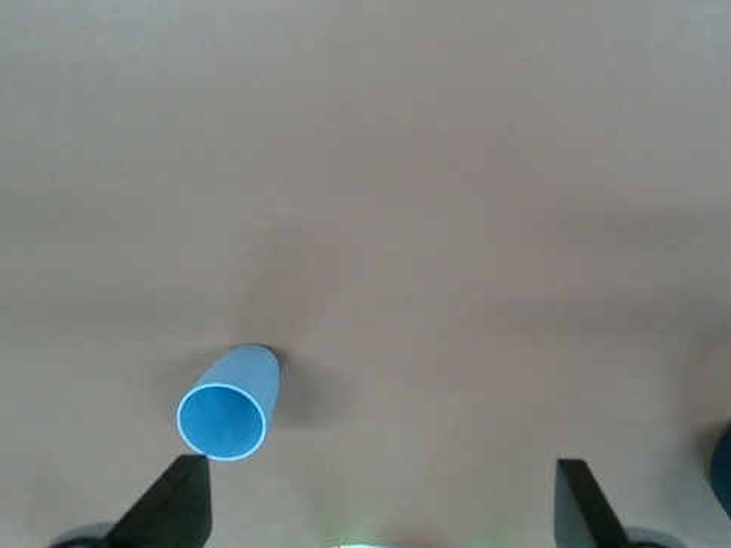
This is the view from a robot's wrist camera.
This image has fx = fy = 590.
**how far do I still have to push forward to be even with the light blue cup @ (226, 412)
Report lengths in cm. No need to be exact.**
39 cm

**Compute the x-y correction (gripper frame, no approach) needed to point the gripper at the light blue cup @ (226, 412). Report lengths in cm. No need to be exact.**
18 cm left, 13 cm down

